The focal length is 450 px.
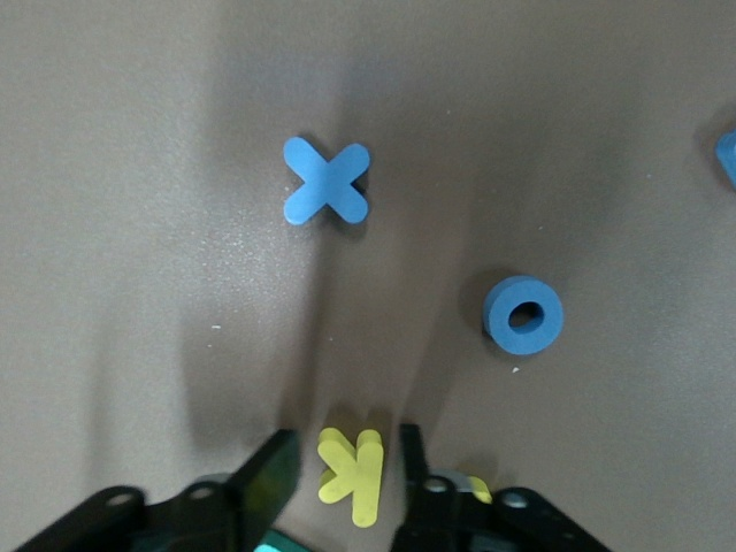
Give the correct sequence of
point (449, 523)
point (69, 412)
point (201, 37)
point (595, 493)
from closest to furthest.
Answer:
point (449, 523) < point (201, 37) < point (69, 412) < point (595, 493)

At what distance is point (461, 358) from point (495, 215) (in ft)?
0.158

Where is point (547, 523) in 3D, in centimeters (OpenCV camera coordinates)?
(3.9, 5.4, 9.9)

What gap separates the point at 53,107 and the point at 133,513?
4.33 inches

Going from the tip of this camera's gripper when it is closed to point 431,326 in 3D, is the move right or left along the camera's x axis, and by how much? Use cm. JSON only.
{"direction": "right", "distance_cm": 3.0}

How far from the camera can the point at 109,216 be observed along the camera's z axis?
0.131 metres

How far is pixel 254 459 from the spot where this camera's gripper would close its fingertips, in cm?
4.0

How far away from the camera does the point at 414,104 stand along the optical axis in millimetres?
131

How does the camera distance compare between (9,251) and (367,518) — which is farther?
(367,518)

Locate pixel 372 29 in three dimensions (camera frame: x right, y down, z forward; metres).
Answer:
(0.000, -0.071, 0.125)

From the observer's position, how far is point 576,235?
14.3 cm

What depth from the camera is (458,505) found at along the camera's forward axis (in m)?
0.111

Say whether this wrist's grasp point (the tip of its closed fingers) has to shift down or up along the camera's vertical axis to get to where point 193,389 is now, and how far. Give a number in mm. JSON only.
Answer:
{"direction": "up", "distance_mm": 27}

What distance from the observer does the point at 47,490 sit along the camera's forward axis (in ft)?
0.487

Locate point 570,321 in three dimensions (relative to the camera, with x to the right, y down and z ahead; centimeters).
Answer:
(6.7, 1.4, 14.9)

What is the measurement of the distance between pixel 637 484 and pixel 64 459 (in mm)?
203

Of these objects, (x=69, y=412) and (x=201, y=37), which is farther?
(x=69, y=412)

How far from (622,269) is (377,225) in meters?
0.083

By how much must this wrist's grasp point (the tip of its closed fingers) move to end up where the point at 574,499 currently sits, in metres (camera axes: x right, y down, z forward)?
(0.086, 0.019, 0.001)

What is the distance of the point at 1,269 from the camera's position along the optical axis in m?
0.132

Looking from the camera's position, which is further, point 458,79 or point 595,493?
point 595,493

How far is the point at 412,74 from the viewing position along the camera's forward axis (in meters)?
0.129

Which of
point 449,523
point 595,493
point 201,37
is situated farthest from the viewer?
point 595,493

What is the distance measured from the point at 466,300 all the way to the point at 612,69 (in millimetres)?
82

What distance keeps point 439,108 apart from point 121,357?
12.5cm

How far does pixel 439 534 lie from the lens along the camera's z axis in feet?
0.295

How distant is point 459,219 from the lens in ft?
0.456
